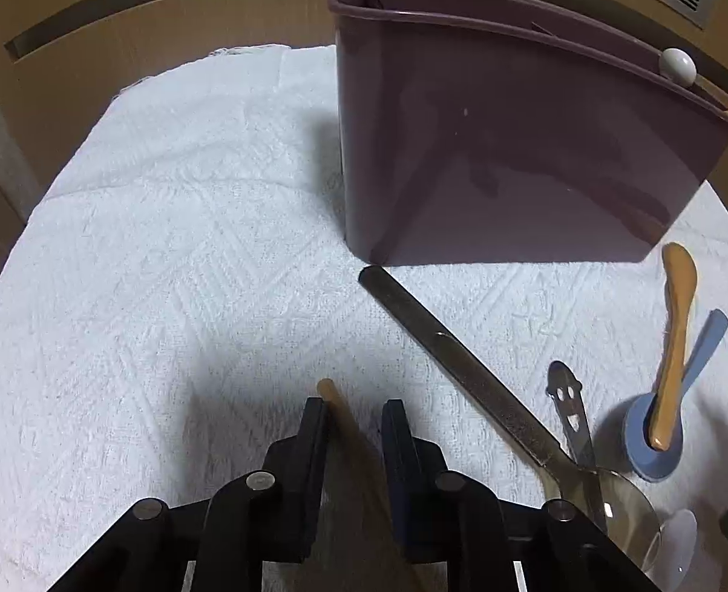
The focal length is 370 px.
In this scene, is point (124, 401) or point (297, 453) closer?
point (297, 453)

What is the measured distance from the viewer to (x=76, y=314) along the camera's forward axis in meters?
0.142

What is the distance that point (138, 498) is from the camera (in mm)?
102

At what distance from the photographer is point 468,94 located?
0.306 feet

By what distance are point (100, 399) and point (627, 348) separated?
0.232 meters

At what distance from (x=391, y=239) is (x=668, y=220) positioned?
148 millimetres

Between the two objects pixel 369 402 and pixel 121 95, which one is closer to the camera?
pixel 369 402

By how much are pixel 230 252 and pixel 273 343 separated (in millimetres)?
52

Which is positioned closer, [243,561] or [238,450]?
[243,561]

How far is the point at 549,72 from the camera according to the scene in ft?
0.280

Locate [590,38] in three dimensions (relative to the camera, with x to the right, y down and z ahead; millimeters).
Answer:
(118, -134, 131)

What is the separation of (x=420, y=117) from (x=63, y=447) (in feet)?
0.597

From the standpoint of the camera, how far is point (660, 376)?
5.19 inches

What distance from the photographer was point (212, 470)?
0.365ft

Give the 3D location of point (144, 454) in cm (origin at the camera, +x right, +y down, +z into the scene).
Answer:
(-8.1, 5.8, 11.2)

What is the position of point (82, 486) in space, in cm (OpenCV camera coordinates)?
(-11.0, 7.4, 10.0)

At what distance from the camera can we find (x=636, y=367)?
0.443ft

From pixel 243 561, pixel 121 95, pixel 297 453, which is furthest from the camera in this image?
pixel 121 95

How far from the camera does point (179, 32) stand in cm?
24.6

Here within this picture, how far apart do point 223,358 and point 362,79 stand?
0.109 metres

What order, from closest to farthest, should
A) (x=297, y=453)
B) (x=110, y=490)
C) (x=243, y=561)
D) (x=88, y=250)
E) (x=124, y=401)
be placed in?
(x=243, y=561) → (x=297, y=453) → (x=110, y=490) → (x=124, y=401) → (x=88, y=250)

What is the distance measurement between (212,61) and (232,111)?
0.098 m

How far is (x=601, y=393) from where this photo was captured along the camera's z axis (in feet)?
0.422
